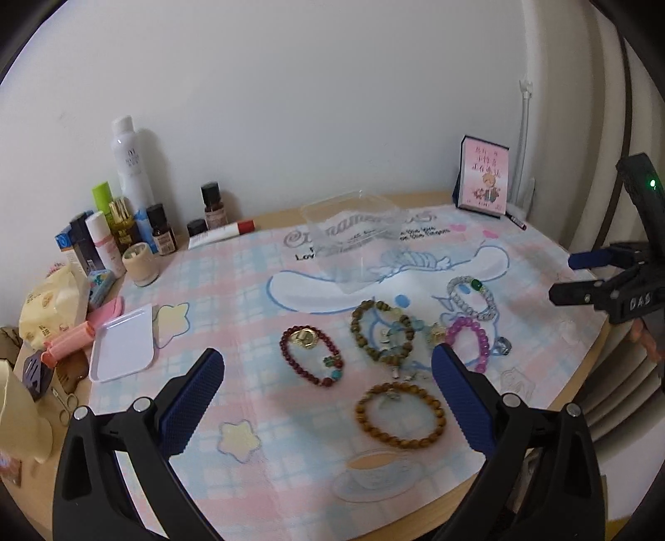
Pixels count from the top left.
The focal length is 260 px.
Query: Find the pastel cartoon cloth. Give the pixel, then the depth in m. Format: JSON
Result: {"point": [258, 291], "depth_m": 0.28}
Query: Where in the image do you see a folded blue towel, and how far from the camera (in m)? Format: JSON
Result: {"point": null, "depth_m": null}
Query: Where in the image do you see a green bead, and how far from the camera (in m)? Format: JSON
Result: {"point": [476, 284], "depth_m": 0.28}
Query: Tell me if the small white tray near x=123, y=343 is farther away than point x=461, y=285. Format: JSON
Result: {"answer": false}
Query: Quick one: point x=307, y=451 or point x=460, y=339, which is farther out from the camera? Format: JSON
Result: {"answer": "point x=460, y=339"}
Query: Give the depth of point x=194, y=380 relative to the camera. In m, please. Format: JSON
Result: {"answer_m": 0.08}
